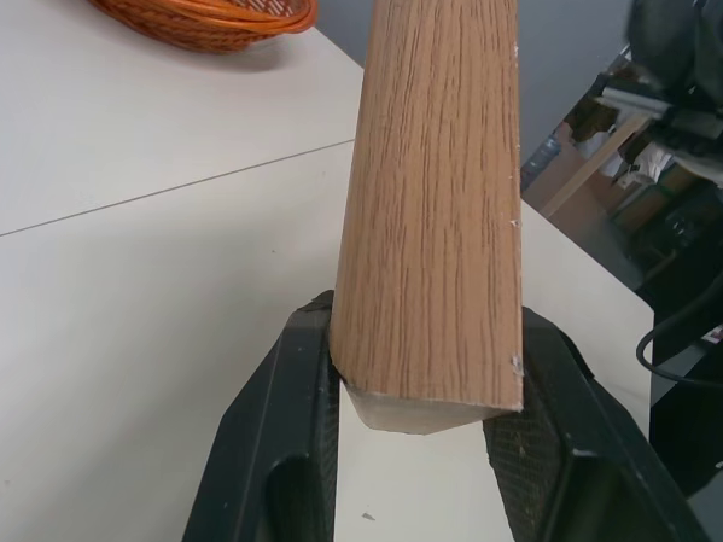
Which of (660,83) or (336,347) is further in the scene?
(660,83)

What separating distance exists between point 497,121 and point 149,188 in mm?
298

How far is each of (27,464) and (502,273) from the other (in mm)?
211

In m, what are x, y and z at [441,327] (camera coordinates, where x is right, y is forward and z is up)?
(0.011, 0.068, -0.008)

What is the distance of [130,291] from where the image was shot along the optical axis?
10.48 inches

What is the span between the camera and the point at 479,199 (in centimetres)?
7.7

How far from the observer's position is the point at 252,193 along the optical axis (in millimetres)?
377

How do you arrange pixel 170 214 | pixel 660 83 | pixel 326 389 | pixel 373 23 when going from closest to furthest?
pixel 326 389, pixel 373 23, pixel 660 83, pixel 170 214

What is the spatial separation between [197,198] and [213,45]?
0.647 ft

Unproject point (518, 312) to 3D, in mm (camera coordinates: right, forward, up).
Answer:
(23, 69, -6)

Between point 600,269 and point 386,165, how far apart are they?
634 millimetres

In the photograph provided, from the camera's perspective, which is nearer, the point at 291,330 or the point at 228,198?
the point at 291,330

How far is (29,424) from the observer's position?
7.90 inches

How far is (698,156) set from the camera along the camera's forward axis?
188 millimetres

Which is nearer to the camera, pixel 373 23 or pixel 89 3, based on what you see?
pixel 373 23

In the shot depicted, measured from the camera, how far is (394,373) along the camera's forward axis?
0.07 meters

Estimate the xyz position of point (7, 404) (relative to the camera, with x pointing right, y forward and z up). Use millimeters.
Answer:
(-151, 202, -57)

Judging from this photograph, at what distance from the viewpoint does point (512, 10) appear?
0.10m

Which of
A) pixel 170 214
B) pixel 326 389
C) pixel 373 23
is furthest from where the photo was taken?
pixel 170 214

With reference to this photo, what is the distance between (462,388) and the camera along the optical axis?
65 mm

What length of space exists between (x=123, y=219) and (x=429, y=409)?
28.2cm

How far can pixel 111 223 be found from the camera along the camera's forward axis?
0.956ft
